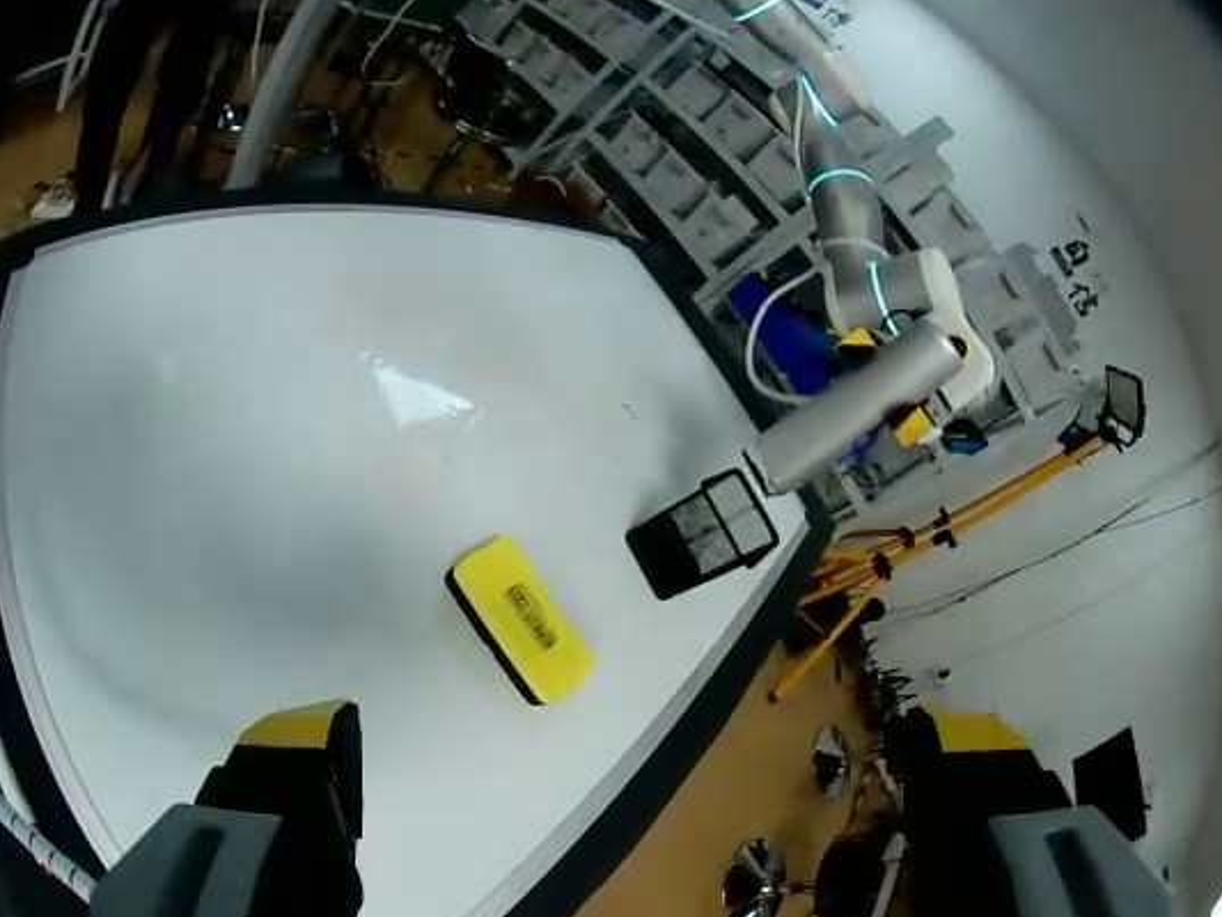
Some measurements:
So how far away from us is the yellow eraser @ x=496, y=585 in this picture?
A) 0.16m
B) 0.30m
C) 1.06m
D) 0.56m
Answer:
B
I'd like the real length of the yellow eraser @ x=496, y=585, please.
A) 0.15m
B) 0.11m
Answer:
B
